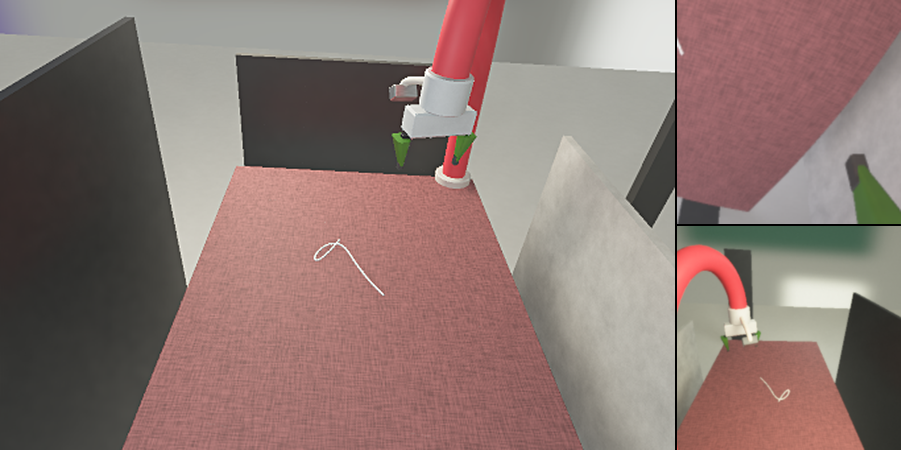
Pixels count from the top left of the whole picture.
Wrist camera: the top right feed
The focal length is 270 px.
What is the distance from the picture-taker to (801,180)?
2290mm

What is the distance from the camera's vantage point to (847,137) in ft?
2.39

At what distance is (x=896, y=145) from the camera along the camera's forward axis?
557 mm

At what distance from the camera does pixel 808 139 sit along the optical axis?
0.47 meters

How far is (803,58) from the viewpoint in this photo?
1.156ft

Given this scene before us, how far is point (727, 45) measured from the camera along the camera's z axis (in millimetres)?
324

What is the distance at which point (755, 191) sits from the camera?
588mm

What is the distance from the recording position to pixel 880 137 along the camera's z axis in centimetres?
61.2

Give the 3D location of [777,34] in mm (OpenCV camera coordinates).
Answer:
(-13, -96, 322)

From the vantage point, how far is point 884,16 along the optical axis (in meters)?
0.32
